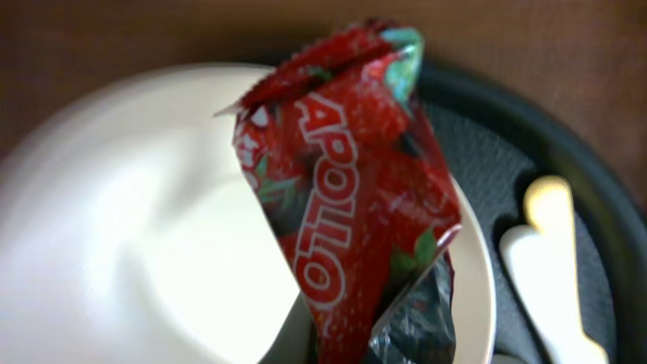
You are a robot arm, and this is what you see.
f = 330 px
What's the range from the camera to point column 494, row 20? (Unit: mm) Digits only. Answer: 160
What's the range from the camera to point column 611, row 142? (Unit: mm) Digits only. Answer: 170
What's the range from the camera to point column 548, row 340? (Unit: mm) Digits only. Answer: 175
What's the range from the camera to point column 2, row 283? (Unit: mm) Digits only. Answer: 124
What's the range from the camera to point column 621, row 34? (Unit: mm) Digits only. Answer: 162
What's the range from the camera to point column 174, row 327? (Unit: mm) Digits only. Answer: 171
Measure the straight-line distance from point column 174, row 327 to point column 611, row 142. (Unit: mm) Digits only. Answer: 248
